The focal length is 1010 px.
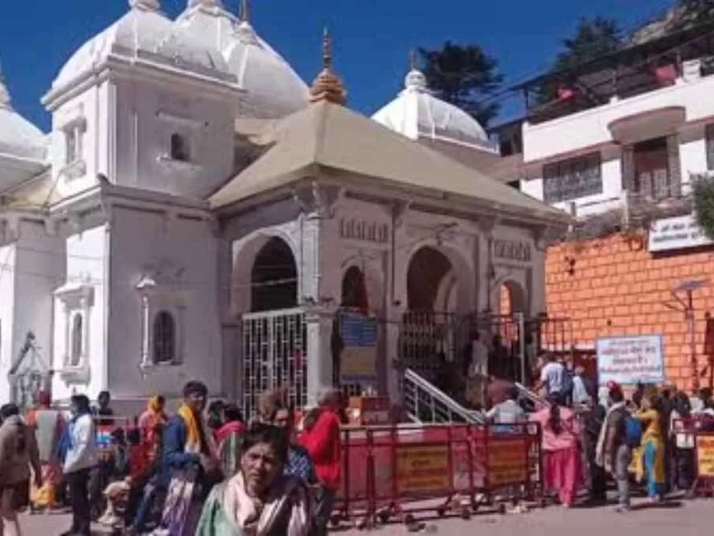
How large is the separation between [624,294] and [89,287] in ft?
41.6

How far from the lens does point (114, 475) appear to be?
1322 cm

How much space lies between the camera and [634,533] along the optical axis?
10500 mm

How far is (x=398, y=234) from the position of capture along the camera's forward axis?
1939cm

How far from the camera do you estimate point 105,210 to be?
18694 millimetres

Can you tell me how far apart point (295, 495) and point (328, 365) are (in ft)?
44.9

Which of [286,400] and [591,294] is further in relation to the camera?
[591,294]

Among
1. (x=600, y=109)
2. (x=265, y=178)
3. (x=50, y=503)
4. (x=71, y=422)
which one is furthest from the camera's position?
(x=600, y=109)

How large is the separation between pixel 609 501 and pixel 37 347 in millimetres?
12117

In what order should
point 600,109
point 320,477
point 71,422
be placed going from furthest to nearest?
point 600,109, point 71,422, point 320,477

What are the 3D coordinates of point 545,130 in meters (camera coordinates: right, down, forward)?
(6.02, -4.39, 32.22)

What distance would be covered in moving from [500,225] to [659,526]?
11.1 meters

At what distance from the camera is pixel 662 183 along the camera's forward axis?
93.7 feet

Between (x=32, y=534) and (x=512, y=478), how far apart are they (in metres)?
5.81

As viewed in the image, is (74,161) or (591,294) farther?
(591,294)

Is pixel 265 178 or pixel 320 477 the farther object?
pixel 265 178

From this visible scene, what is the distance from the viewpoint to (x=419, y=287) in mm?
23276

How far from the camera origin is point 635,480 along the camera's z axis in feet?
48.2

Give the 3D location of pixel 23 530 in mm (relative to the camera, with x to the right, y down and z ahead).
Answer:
(-3814, 3003, 11433)

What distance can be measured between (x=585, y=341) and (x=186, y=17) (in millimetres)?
14032

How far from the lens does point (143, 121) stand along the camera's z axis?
19748 mm

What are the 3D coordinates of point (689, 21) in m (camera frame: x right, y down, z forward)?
(13.37, -9.91, 40.59)

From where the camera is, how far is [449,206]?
20.0 m
